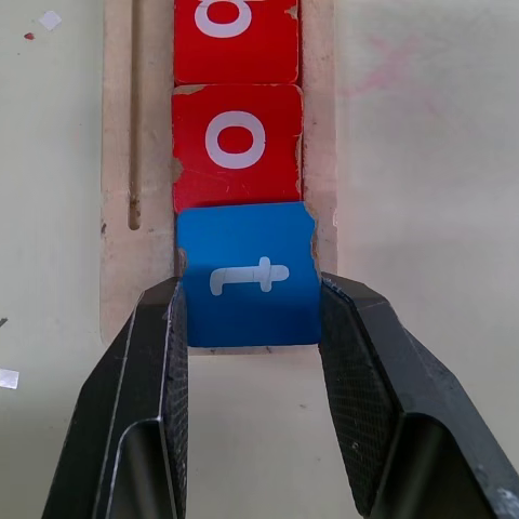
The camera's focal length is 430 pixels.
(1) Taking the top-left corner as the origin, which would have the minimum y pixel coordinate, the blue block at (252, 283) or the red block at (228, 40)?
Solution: the red block
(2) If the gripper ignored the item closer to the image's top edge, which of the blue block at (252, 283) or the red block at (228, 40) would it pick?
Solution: the blue block
